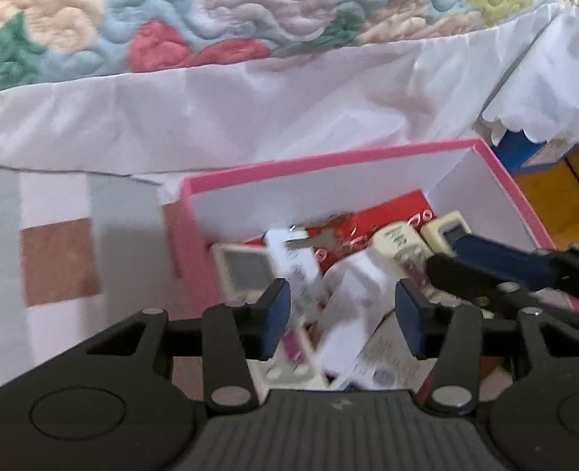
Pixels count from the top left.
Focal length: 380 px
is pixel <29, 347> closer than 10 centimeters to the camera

nope

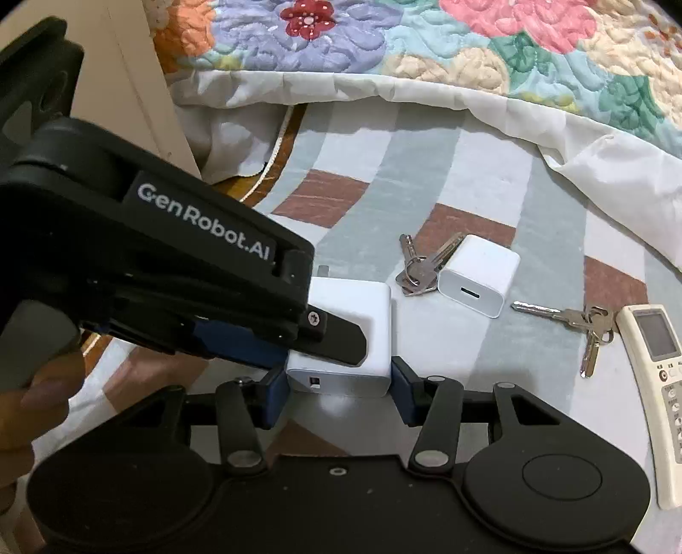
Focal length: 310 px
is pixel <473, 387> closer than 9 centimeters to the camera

nope

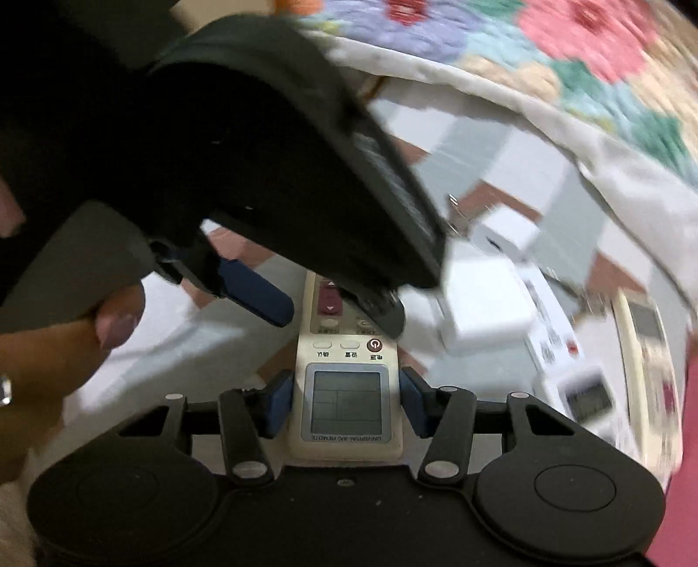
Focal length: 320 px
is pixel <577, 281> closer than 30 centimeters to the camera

yep

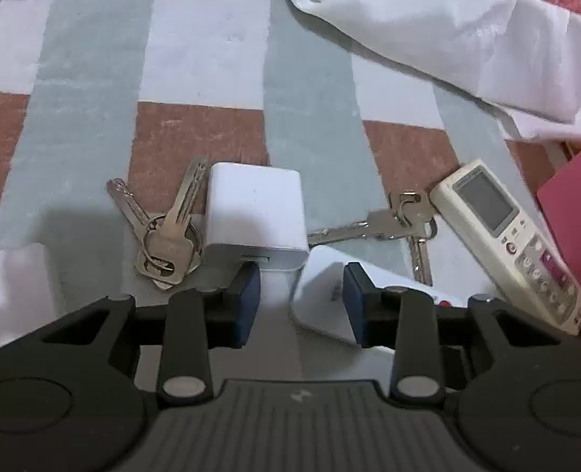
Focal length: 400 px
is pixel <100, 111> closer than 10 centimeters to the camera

nope

